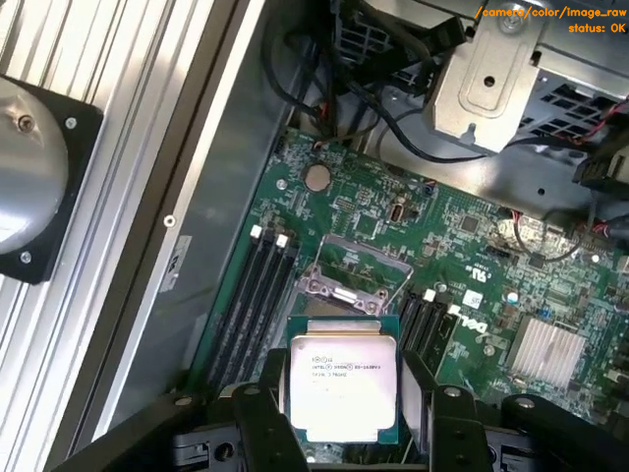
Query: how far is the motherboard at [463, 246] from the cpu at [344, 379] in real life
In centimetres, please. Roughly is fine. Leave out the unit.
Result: 20
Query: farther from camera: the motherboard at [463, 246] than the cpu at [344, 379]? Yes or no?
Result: yes
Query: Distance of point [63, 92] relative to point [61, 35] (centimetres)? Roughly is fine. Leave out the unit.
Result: 5
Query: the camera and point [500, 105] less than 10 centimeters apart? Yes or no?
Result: no
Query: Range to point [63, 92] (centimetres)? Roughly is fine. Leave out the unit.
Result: 33
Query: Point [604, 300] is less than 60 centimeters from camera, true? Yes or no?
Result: yes
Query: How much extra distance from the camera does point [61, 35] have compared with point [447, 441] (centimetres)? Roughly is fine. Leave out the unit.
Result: 25
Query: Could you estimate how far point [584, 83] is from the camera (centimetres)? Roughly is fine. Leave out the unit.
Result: 22
